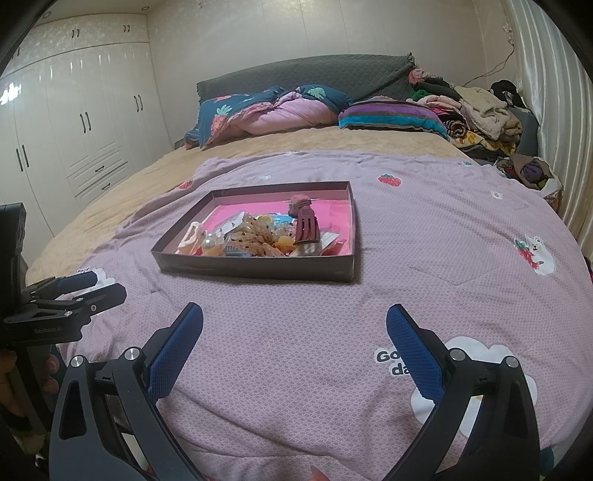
Input: Please report the distance between the lens and the pink floor near [278, 208]. Measure in millimetres. Format: JSON
Output: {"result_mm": 436}
Input: Roughly how far is point [423, 255] from the pink floor near [278, 208] in the actual scene? Measure in millimetres. Format: JSON
Output: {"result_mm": 277}
Input: Which one is more distant from the lens: point [428, 111] or point [423, 255]? Format: JSON
Output: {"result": "point [428, 111]"}
Input: Find the distance between point [428, 111] and point [152, 147]. Measure in millimetres. Format: JSON
Output: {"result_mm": 2845}
Input: Find the depth of point [152, 147]. Measure in millimetres. Format: JSON
Output: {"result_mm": 2230}
Input: Checking: how far is point [281, 197] from my camera right now? Measure in millimetres. Format: JSON
Output: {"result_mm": 460}
Input: Tell me the distance between the camera and point [154, 239]. Measure in millimetres. Format: JSON
Output: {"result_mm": 418}
Input: Which is at a greater distance from the camera, point [441, 323] or point [453, 93]? Format: JSON
Output: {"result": "point [453, 93]"}
